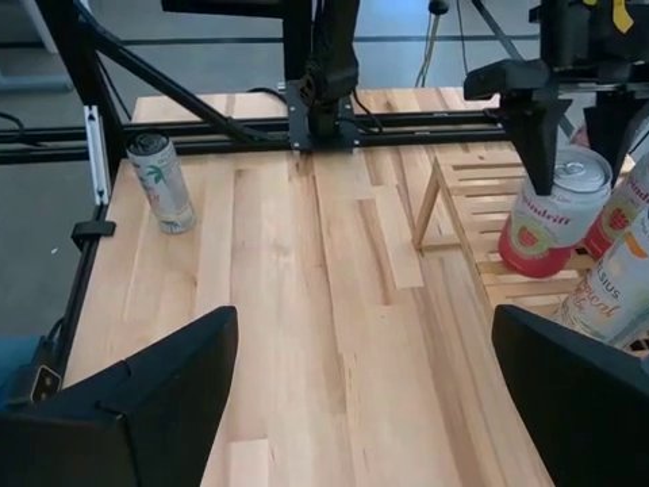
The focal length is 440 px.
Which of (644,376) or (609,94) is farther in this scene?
(609,94)

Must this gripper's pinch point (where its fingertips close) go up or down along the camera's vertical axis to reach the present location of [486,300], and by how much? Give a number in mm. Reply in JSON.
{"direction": "down", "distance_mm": 37}

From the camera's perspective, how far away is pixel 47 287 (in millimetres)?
1562

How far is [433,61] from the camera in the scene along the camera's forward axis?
2.615 meters

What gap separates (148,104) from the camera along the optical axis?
0.859m

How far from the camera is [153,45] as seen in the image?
2636 millimetres

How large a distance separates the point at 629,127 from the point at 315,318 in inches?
15.76

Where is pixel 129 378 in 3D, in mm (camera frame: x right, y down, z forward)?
(-30, 21, 67)

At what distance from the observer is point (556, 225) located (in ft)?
1.183

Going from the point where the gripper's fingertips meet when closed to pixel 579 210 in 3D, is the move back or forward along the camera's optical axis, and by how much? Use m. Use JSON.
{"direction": "forward", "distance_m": 0.236}

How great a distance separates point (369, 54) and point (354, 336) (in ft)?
7.998

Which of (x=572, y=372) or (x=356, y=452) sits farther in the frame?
(x=356, y=452)

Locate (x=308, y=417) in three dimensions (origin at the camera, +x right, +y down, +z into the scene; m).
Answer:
(-0.018, 0.201, 0.504)

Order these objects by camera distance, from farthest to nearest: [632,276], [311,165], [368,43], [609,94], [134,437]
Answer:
[368,43] → [311,165] → [609,94] → [632,276] → [134,437]

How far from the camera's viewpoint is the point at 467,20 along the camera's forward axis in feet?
9.816

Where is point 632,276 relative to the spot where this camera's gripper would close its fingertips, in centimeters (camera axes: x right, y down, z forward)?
(19.4, 0.3, 17.8)

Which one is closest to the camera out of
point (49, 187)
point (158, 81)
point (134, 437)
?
point (134, 437)

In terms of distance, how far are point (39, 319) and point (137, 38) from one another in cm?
193.9

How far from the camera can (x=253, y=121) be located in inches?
32.09

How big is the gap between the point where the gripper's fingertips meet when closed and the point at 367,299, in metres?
0.500

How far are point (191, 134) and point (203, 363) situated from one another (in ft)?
2.564

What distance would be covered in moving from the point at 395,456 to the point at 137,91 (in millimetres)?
2395

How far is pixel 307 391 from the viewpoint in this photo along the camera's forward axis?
52.3cm

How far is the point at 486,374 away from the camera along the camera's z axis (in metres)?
0.541

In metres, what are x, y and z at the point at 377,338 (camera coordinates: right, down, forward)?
(0.070, 0.124, 0.568)

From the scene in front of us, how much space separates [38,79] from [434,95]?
89.06 inches

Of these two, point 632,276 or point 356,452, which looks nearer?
point 632,276
